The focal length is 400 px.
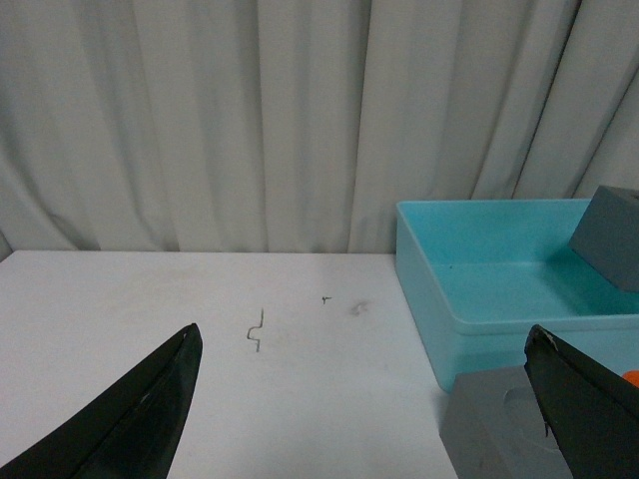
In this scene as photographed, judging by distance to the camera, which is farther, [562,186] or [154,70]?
[562,186]

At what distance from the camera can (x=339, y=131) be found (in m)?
0.49

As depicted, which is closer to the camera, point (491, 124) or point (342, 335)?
point (342, 335)

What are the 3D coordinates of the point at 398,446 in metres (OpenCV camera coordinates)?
(0.070, 0.176, 0.347)

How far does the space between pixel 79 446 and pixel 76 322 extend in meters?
0.49

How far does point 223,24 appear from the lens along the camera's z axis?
0.43 metres

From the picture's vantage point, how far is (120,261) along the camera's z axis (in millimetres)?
582

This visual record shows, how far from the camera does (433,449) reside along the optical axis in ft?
1.13

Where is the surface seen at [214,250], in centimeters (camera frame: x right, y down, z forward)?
(-15.9, 0.8, 60.3)

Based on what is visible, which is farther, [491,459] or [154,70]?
[154,70]

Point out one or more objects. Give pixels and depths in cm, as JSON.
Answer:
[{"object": "box", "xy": [430, 300], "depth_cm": 40.3}, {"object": "round-recess cube", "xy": [494, 428], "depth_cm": 27.1}]

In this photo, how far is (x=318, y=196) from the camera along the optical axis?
0.55 metres

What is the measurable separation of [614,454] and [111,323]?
506 millimetres

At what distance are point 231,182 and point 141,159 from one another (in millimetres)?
120

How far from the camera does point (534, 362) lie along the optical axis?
9.7 cm

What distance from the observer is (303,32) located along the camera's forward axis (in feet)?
1.39

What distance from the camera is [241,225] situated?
576mm

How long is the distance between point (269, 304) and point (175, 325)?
0.11m
